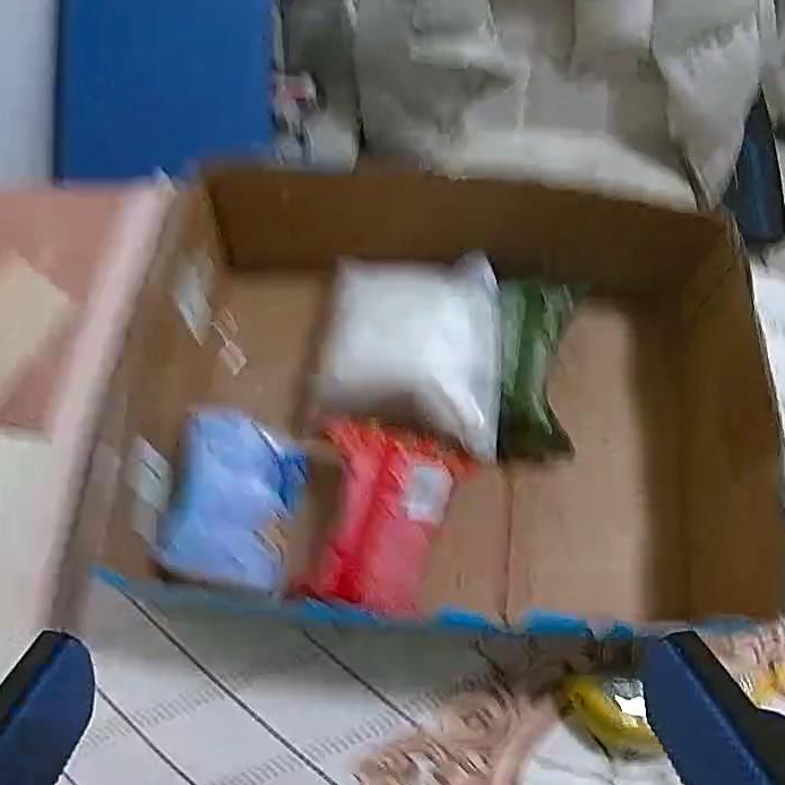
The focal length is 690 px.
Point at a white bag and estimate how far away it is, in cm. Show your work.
Position in the image: (413, 350)
Edge pixels: (323, 346), (501, 358)
Apparent size = √((501 - 323)² + (358 - 346)²) = 178 px
Physical size ≈ 10.2 cm
Distance from the camera = focal length · physical size / apparent size = 690 · 10.2 / 178 = 39.5 cm
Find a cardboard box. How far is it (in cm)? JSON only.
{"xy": [664, 524], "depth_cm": 40.5}
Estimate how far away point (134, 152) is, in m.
0.828
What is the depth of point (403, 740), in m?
0.367
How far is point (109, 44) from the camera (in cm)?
76.5
